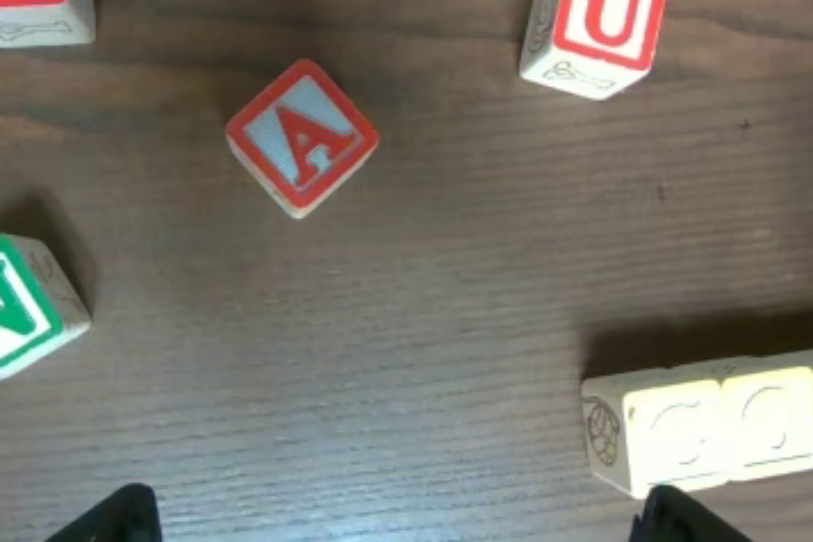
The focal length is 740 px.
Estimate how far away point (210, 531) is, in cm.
21.5
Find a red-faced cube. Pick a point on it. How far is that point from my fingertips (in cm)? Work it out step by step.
Where the fingertips would meet: pixel (384, 529), depth ~ 9.5 cm
Red-faced cube: pixel (304, 137), depth ~ 19.2 cm
Forward = object depth - fingertip depth = 19.2 - 9.5 = 9.7 cm
Right of the fingertips ~ -2.2 cm
Down from the fingertips ~ -6.7 cm
Total distance = sqrt(forward**2 + right**2 + down**2) = sqrt(9.7**2 + (-2.2)**2 + (-6.7)**2) = 12.0 cm
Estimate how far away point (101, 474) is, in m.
0.211
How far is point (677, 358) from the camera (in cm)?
24.0
